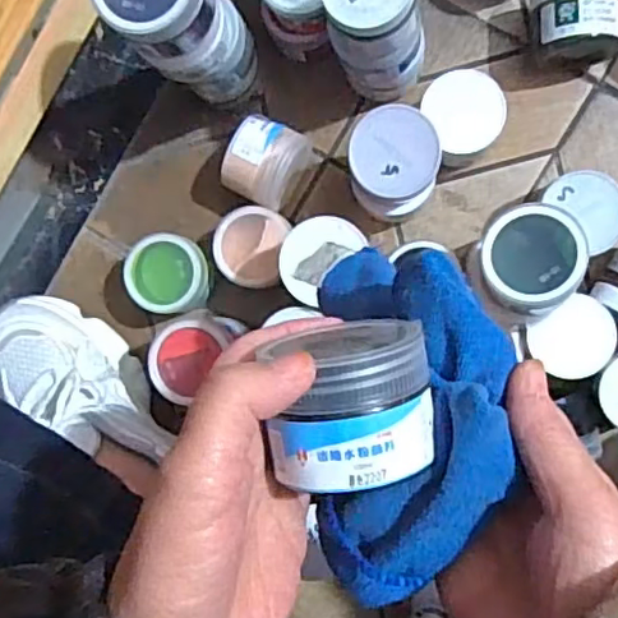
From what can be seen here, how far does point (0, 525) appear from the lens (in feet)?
1.322

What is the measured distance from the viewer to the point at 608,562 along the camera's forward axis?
0.756 ft

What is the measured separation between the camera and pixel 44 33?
20.18 inches

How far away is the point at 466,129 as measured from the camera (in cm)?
53.6

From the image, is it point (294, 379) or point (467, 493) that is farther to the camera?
point (467, 493)

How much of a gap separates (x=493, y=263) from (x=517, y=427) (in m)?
0.201

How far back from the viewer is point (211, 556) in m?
0.221

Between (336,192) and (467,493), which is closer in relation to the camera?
(467,493)

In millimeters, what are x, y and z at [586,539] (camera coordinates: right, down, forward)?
(86, 71, 235)

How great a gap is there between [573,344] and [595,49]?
0.208m

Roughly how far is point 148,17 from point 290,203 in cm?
21.7

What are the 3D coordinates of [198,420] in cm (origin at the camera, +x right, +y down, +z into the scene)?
(-3.4, 3.4, 22.8)

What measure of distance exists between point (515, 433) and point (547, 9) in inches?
14.68

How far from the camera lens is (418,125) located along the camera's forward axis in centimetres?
49.0

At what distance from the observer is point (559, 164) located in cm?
57.9

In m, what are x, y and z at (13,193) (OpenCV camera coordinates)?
(-0.230, -0.090, 0.586)

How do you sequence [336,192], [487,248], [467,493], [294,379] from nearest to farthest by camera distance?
1. [294,379]
2. [467,493]
3. [487,248]
4. [336,192]

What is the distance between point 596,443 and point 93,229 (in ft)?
1.390

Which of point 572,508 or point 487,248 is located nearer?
point 572,508

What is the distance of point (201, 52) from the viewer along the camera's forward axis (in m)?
0.474

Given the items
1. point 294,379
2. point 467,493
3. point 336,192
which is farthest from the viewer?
point 336,192

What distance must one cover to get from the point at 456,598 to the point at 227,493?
0.374ft

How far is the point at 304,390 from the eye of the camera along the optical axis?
0.238 meters
